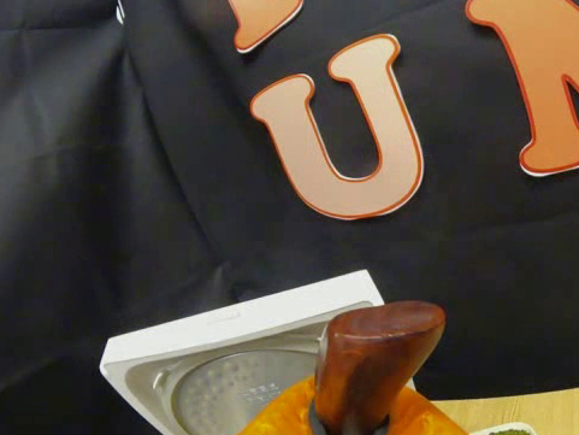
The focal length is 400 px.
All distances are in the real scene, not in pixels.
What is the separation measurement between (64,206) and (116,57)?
55.3cm

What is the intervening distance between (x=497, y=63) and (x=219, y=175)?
0.677 metres

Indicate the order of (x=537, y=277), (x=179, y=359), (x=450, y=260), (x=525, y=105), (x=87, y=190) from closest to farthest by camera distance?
(x=179, y=359)
(x=525, y=105)
(x=537, y=277)
(x=450, y=260)
(x=87, y=190)

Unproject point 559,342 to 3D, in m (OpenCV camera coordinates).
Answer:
(0.442, 0.250, 0.499)

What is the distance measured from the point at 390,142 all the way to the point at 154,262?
24.23 inches

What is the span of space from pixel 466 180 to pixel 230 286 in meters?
0.684

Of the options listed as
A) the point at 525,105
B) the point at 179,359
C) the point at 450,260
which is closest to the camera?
the point at 179,359

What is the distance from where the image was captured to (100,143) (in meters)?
0.863

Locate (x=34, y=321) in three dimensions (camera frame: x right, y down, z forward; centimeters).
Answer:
(-50.0, 22.8, 59.8)

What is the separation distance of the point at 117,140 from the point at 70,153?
0.148m

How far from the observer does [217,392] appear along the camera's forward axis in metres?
0.336

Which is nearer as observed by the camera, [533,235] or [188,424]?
[188,424]

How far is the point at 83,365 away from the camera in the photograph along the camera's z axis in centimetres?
64.2

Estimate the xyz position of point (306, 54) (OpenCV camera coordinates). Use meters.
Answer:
(0.024, -0.340, 0.655)

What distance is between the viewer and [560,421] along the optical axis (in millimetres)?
374

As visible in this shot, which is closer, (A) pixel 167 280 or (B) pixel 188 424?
(B) pixel 188 424

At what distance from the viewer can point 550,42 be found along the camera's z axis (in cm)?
37.5

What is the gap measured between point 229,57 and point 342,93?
0.325 m

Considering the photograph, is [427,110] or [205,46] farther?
[205,46]

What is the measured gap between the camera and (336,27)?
59.5 centimetres

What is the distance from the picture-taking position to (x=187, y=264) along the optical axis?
0.942 meters

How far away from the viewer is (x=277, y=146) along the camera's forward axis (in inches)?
29.95

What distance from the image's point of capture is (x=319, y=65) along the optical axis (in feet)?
2.107
